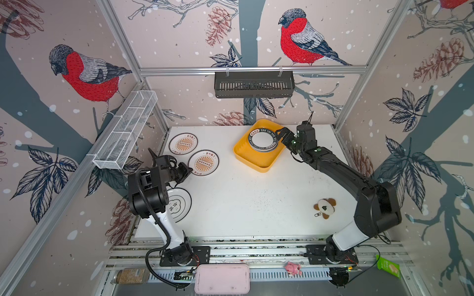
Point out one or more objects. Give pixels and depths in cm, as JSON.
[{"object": "green rim plate", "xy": [259, 150], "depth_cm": 105.1}, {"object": "white wire mesh shelf", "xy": [118, 140], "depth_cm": 75.0}, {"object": "black hanging wire basket", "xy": [235, 84], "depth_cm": 95.2}, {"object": "green snack packet", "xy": [394, 268], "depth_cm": 70.3}, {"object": "brown white plush toy", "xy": [326, 206], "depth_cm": 84.5}, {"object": "pink pig toy", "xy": [292, 269], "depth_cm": 68.8}]
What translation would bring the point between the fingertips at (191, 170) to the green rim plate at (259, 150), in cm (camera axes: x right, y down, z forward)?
38.6, -11.0, 3.9
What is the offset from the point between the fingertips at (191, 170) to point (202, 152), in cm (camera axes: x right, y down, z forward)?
4.2, -9.5, 7.2
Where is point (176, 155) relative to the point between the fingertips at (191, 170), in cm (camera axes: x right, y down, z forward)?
-11.1, -7.8, 5.9
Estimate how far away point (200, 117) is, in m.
1.215
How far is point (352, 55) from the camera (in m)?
0.902
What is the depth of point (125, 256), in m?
0.758
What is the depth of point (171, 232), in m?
0.593
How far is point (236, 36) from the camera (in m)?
0.849
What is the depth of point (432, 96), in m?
0.617
